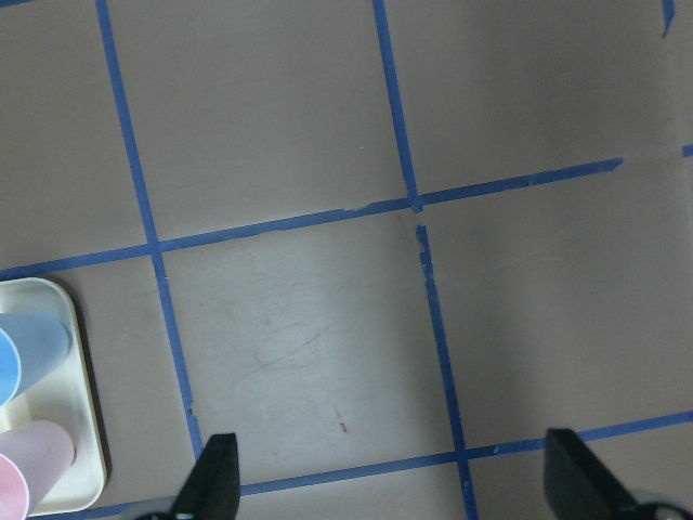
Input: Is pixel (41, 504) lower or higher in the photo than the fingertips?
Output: lower
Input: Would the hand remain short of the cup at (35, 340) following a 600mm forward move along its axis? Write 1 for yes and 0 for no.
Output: 0
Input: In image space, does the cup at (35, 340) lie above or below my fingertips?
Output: above
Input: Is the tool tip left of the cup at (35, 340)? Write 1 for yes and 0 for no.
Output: 0
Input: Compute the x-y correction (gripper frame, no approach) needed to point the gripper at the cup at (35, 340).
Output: 272mm left, 34mm down
